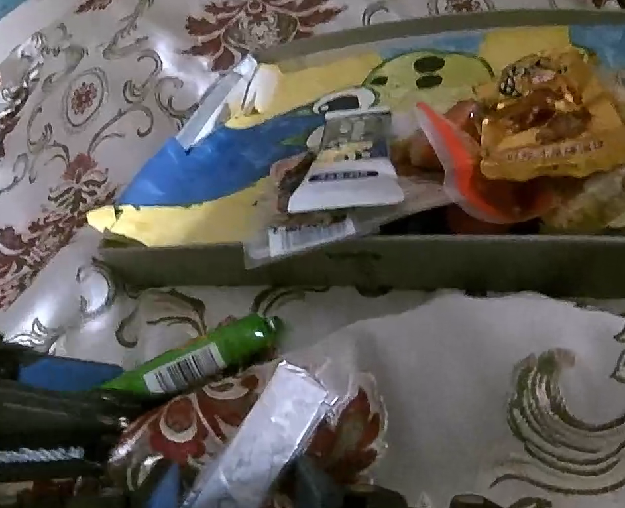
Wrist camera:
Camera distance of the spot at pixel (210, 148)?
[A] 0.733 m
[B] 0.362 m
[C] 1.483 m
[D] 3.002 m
B
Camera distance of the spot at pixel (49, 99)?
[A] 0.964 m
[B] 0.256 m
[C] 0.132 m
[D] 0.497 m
D
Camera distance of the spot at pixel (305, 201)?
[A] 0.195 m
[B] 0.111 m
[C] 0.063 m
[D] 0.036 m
A
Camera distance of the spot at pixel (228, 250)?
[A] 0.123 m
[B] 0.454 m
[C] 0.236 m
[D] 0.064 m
C
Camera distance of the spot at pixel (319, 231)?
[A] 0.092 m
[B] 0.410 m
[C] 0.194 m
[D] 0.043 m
C
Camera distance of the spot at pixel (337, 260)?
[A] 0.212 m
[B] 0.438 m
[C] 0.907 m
A
